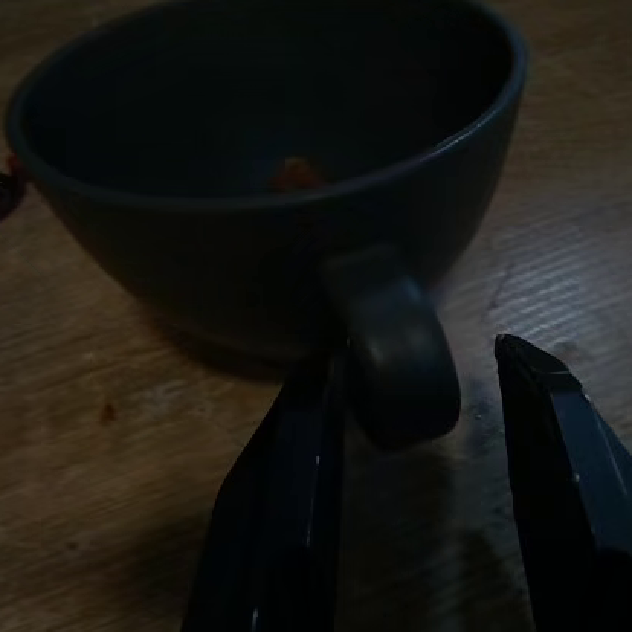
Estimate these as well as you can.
[request] Which way would a fan aimed from the dark cup at the handle push the air, right or left as seen by the camera?
[1] left
[2] right
[reply] [2]
[request] Measuring horizontal pixel position from the image's left edge, is the handle nearer to that edge than the dark cup?
[1] no
[2] yes
[reply] [1]
[request] If the rule is 'grab the handle unless it is closer to the camera than the dark cup', should the handle be grabbed?
[1] no
[2] yes
[reply] [1]
[request] If a sonar at the camera pinged, whose echo would come back first, the handle or the dark cup?
[1] the handle
[2] the dark cup
[reply] [1]
